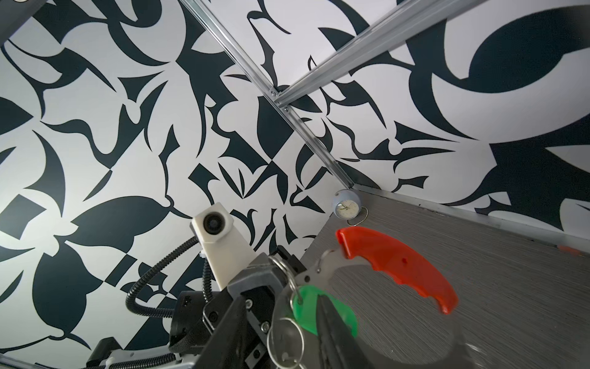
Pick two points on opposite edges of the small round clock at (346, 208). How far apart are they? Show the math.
Actual span ≈ 8.8 cm
Edges: (337, 216), (360, 199)
Span in the image = √((360 - 337)² + (216 - 199)²) = 29 px
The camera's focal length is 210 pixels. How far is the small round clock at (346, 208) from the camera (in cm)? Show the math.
Depth = focal length × actual span / span in the image = 210 × 8.8 / 29 = 63.7 cm
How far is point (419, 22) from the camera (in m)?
0.231
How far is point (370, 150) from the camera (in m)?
0.574
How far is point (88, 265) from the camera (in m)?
0.586
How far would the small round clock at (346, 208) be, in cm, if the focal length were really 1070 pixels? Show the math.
Depth = focal length × actual span / span in the image = 1070 × 8.8 / 29 = 324.7 cm
